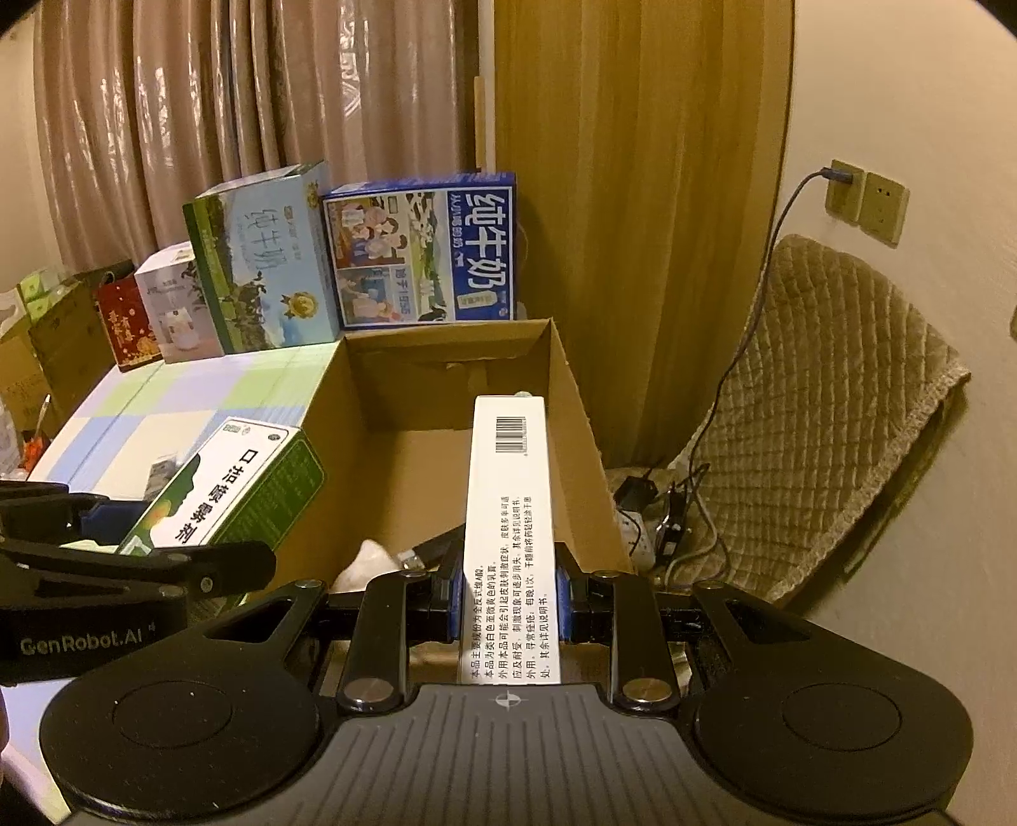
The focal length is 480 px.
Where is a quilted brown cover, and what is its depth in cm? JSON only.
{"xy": [827, 407], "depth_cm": 55.3}
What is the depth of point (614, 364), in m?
0.903
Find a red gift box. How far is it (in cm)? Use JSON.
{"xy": [124, 324], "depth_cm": 62.5}
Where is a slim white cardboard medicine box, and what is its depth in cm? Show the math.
Location: (509, 528)
Opposite edges: (464, 539), (553, 538)
Size in the image = sqrt((553 - 464)^2 + (539 - 538)^2) = 89 px
True size: about 2.4 cm
Depth = focal length * true size / size in the image = 480 * 2.4 / 89 = 12.9 cm
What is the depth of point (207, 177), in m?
1.209
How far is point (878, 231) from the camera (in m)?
0.460
